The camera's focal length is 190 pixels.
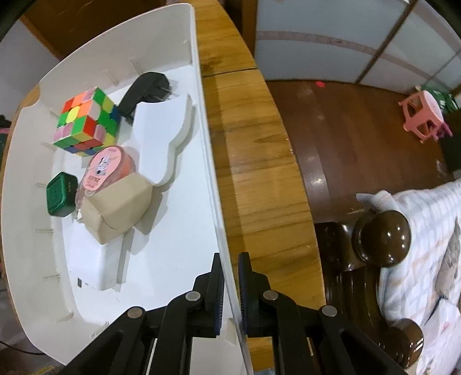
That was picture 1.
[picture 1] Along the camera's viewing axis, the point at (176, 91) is 7 inches out.
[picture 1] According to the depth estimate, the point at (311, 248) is 6 inches from the camera.
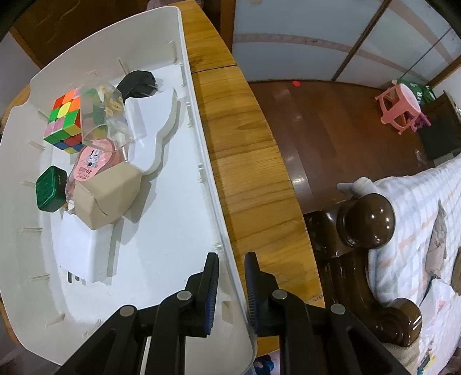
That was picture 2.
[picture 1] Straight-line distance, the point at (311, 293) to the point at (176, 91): 10 inches.
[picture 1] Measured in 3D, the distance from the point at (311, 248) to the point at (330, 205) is 29 inches.
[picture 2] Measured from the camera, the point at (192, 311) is 3 inches away.
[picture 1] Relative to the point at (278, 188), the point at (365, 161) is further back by 26 inches.
